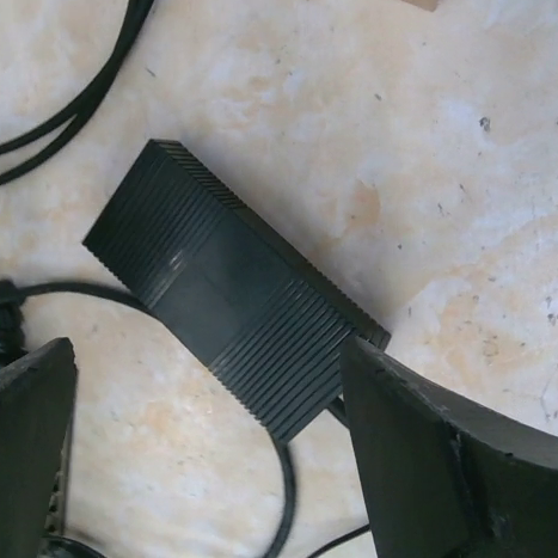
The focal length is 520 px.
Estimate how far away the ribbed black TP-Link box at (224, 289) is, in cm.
24.6
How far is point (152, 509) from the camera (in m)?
0.303
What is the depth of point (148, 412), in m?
0.293
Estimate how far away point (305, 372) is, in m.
0.225
